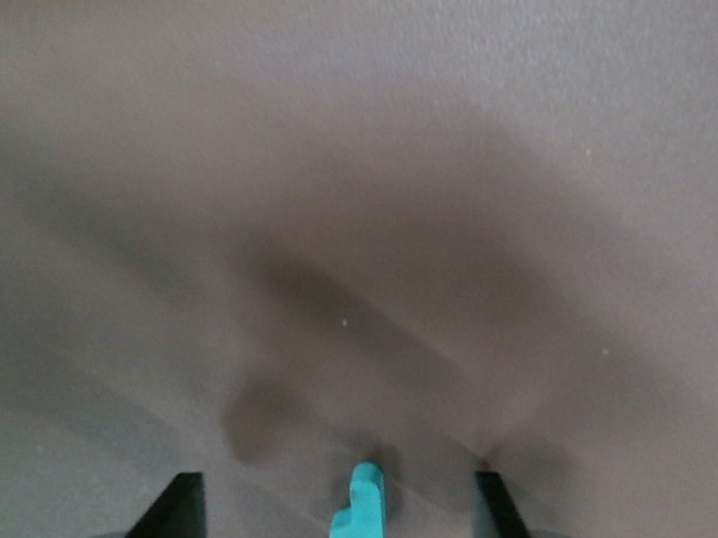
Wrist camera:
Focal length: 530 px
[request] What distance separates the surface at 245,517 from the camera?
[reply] 160 mm
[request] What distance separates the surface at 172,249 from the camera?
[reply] 137 mm
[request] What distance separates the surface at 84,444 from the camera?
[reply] 161 mm
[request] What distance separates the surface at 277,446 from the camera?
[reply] 151 mm
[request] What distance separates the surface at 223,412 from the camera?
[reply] 150 mm
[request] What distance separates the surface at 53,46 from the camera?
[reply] 127 mm
